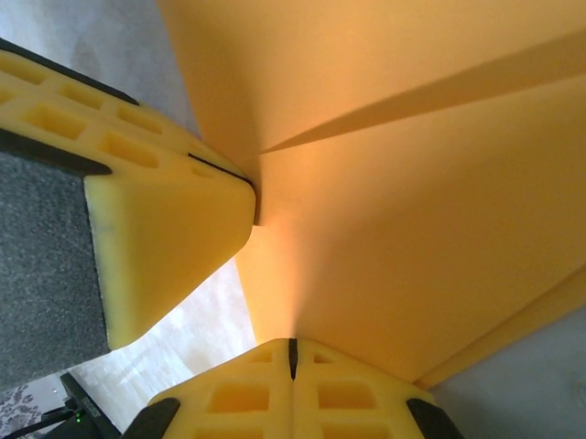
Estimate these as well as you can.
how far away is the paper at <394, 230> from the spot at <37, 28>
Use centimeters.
15.9 centimeters.
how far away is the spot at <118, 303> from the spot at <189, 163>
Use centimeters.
3.0 centimeters.
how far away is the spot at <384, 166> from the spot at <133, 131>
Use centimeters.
4.9 centimeters.
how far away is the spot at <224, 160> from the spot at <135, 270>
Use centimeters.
3.6 centimeters.
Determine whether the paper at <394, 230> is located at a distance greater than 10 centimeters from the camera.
No.
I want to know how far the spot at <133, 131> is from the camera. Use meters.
0.072 meters.
